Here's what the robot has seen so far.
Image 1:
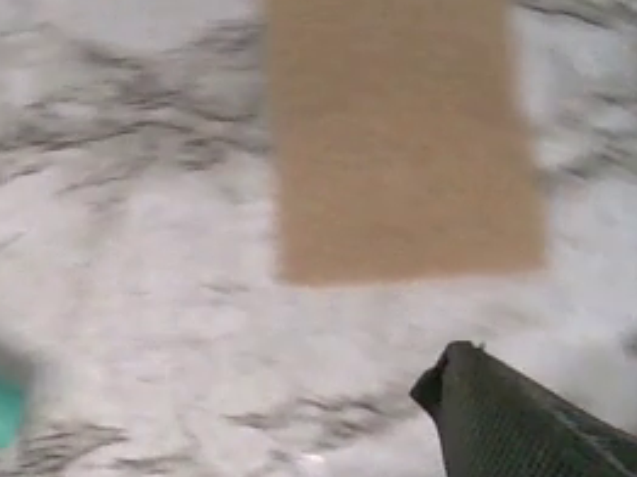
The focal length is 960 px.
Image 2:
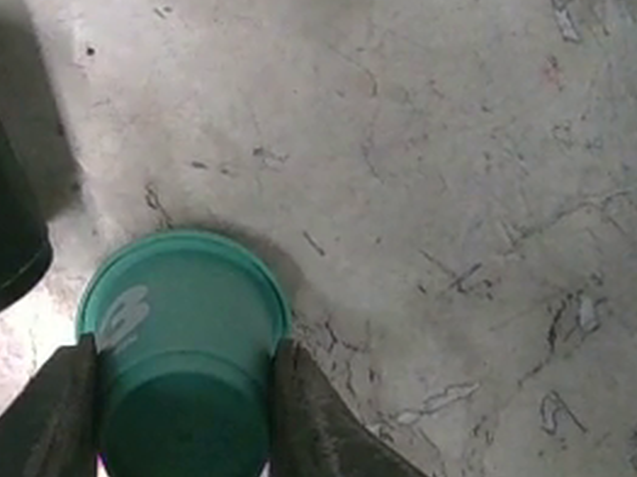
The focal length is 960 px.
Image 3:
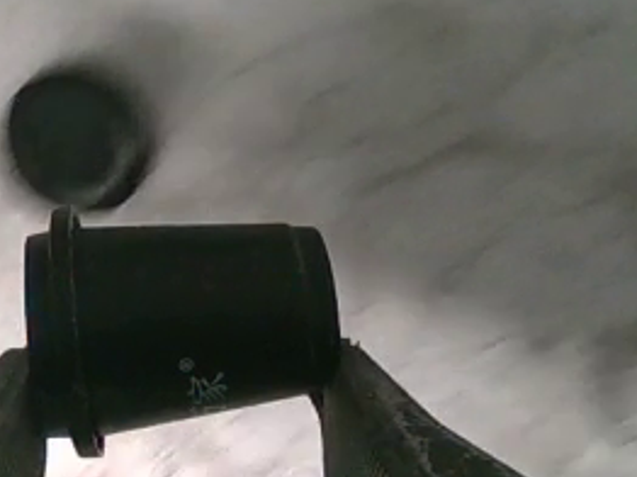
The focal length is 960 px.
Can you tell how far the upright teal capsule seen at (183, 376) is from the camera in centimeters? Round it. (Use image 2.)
12
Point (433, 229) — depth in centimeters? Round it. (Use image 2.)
17
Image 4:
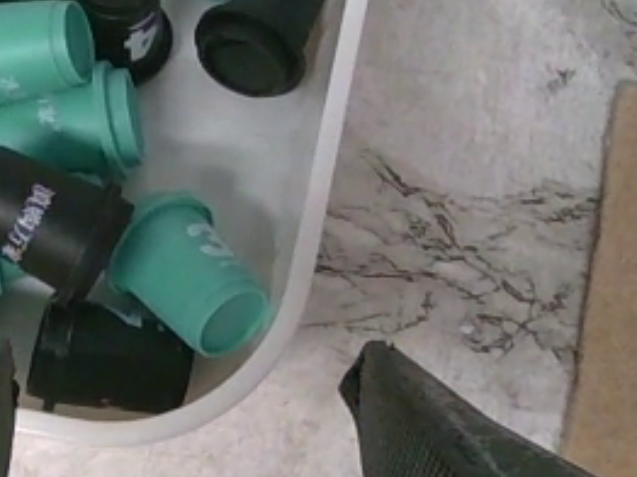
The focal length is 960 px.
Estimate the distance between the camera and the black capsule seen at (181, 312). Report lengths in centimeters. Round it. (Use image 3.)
14
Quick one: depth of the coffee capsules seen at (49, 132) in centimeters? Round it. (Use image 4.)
27
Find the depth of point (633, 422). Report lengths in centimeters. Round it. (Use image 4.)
30
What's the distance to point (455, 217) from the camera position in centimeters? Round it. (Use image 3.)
25
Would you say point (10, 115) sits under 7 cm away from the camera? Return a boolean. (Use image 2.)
False
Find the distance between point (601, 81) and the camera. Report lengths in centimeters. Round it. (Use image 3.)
24
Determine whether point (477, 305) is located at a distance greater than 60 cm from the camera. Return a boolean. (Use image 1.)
False
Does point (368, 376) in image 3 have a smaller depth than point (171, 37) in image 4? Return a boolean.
True
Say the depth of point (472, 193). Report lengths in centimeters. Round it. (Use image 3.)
24
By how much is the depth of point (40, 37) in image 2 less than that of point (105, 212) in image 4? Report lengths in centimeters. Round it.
9
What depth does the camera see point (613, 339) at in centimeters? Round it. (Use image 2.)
18
